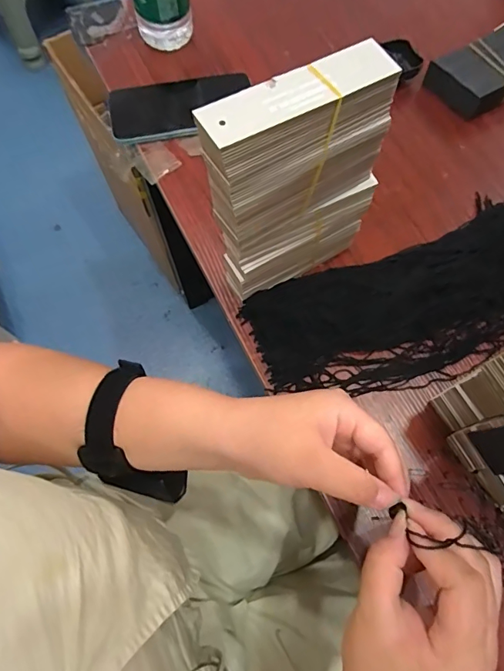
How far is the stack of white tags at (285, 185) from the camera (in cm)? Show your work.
Edge pixels: (202, 155), (401, 73)
True size ≈ 16.4 cm
Apparent size = √((401 − 202)² + (155 − 73)²) = 215 px
Focal length ≈ 460 px
Depth = focal length × true size ÷ apparent size = 460 × 16.4 ÷ 215 = 35.1 cm
